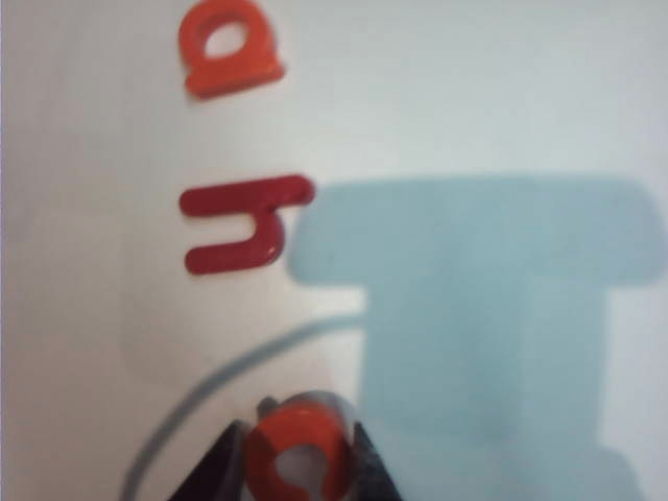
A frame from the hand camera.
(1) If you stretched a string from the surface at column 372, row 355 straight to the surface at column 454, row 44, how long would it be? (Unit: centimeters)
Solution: 7.3 centimeters
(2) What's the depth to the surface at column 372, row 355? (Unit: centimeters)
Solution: 11.0 centimeters
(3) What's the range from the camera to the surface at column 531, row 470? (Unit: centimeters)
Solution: 10.5 centimeters
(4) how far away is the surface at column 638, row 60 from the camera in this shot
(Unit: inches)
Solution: 4.0 inches
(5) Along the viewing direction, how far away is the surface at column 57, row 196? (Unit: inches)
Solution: 4.8 inches
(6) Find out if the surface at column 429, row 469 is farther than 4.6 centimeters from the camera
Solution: yes
